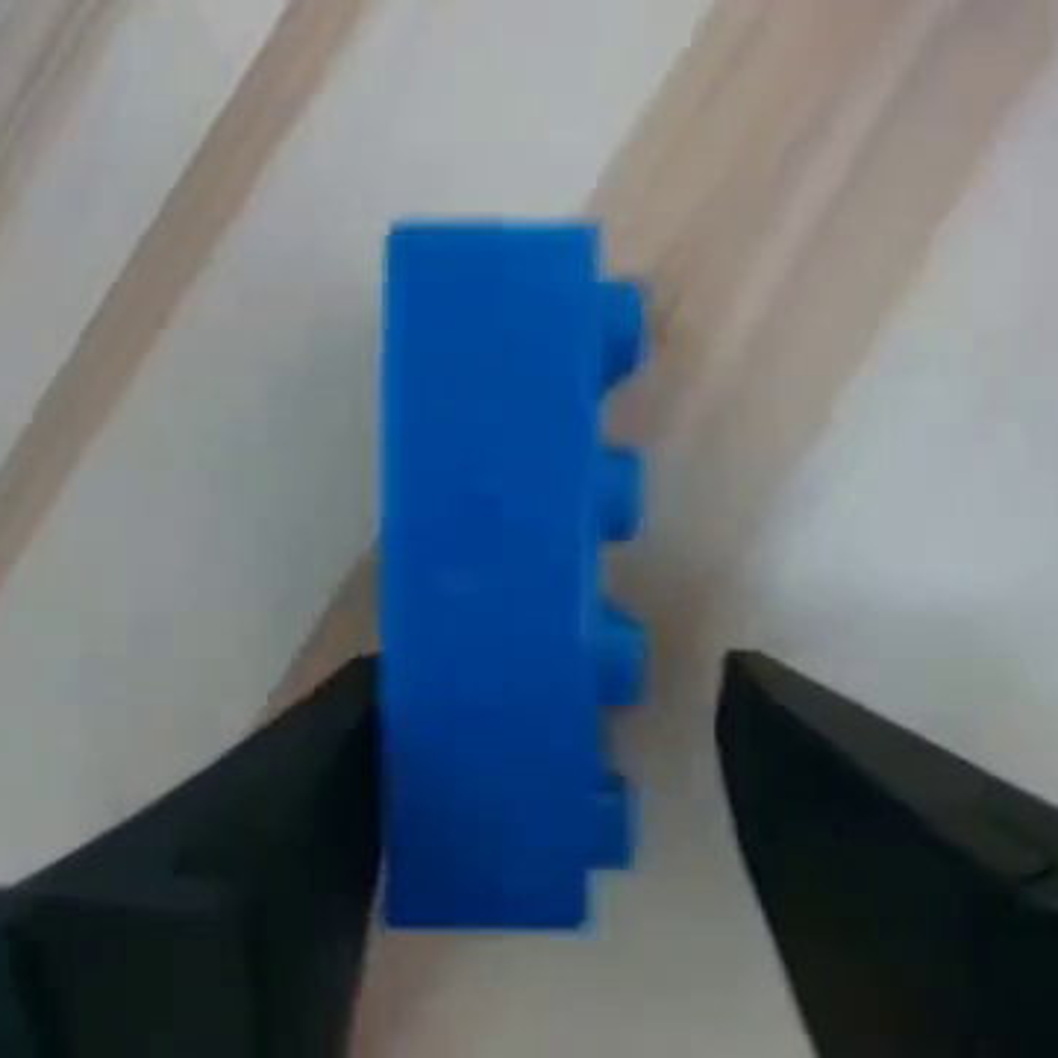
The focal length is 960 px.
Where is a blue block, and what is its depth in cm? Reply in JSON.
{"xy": [501, 574], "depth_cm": 8.5}
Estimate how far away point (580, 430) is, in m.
0.085
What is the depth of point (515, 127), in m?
0.116
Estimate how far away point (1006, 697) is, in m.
0.115
